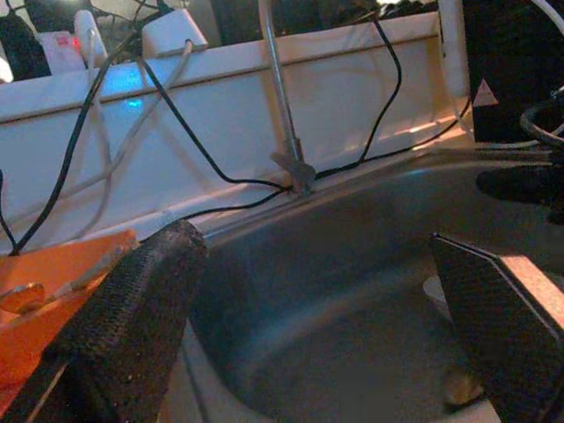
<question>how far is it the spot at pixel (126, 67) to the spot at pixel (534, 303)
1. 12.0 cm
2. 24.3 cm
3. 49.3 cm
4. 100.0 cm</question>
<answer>3</answer>
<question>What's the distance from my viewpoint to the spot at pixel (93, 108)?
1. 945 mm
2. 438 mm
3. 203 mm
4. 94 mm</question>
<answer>2</answer>
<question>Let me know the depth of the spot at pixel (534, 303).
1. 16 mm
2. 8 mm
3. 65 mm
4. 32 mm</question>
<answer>3</answer>
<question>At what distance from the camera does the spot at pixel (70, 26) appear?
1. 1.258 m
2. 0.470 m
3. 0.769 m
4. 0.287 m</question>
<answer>2</answer>
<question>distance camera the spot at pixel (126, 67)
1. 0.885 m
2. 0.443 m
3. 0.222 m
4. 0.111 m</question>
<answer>2</answer>
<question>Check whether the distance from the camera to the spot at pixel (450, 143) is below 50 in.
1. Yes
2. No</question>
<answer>1</answer>
